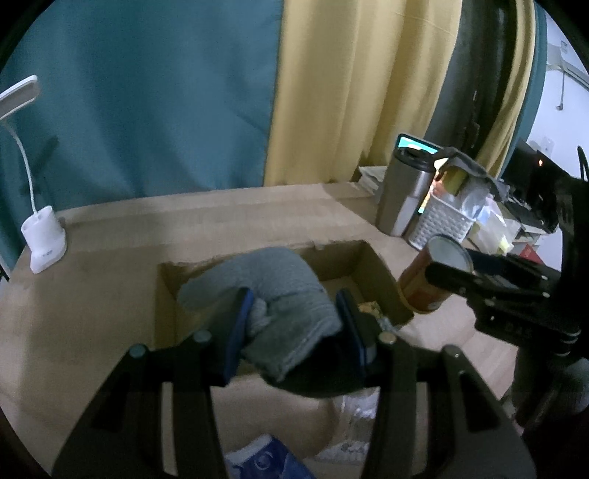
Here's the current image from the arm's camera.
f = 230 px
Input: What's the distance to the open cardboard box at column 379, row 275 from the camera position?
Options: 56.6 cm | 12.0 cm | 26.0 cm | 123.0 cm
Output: 26.0 cm
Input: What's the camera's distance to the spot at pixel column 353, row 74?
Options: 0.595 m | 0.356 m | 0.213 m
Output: 0.356 m
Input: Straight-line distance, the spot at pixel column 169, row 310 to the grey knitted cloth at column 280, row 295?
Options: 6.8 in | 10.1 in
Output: 6.8 in
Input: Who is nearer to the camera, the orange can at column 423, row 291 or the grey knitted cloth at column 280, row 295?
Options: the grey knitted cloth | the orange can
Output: the grey knitted cloth
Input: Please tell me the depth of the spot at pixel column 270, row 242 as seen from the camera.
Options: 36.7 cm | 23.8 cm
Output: 36.7 cm
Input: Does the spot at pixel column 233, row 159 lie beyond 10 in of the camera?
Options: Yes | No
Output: Yes
